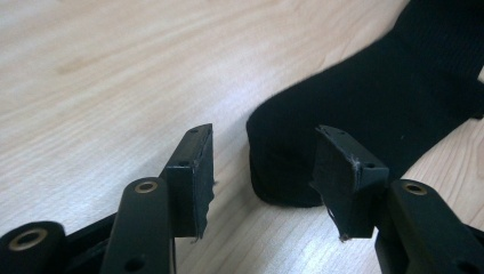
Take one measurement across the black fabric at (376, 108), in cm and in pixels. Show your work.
True size ≈ 8.1 cm
Endpoints: (344, 61), (413, 162)
Apparent size = √((413 − 344)² + (162 − 61)²) = 122 px
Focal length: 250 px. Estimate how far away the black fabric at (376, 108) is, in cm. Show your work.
Distance = focal length × true size / apparent size = 250 × 8.1 / 122 = 16.6 cm
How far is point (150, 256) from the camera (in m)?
0.05
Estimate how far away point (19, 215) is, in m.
0.11
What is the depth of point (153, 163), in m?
0.13
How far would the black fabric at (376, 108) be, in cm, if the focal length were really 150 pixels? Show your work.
Distance = focal length × true size / apparent size = 150 × 8.1 / 122 = 10.0 cm
